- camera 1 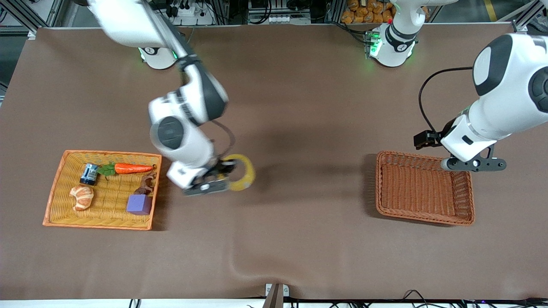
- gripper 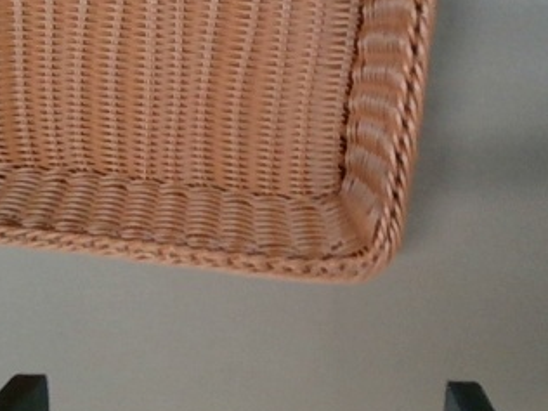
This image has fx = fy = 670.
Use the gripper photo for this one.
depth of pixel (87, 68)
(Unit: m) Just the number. 0.451
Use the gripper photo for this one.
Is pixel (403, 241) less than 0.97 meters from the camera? yes
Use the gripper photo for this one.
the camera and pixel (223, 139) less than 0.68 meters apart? yes
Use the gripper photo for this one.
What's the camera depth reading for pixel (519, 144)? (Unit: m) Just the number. 0.451
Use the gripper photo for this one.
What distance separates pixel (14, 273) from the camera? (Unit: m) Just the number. 0.505
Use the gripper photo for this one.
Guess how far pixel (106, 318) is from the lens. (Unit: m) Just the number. 0.513
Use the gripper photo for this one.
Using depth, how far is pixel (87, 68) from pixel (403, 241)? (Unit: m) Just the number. 0.249
